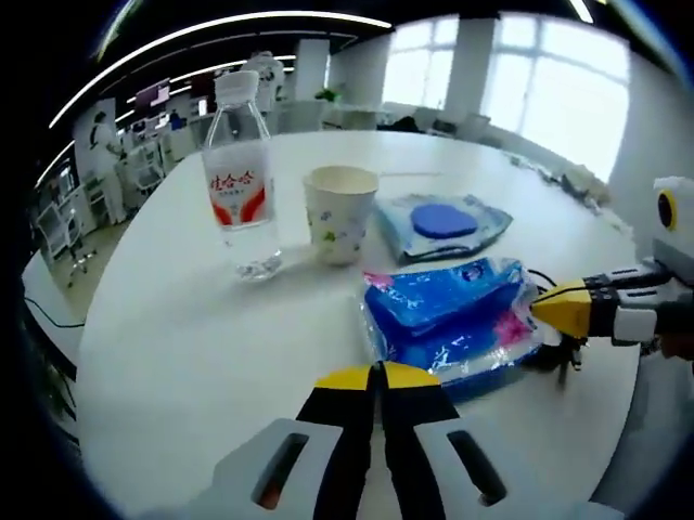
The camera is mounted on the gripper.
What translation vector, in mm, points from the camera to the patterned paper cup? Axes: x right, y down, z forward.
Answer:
(-25, -42, 179)
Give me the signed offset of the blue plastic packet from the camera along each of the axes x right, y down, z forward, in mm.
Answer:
(55, 33, 142)
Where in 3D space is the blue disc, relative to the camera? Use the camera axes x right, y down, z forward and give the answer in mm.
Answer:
(95, -57, 289)
